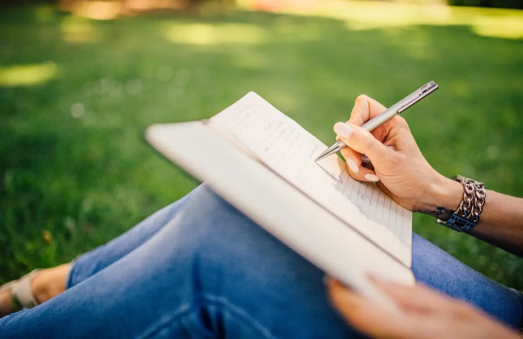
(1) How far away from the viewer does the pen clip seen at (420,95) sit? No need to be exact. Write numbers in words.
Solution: Forty-nine centimetres
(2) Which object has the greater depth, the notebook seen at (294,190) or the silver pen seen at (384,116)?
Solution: The silver pen
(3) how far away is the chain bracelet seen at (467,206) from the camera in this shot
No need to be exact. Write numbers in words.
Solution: Forty-six centimetres
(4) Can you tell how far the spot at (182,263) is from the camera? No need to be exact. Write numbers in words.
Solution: Thirty-six centimetres
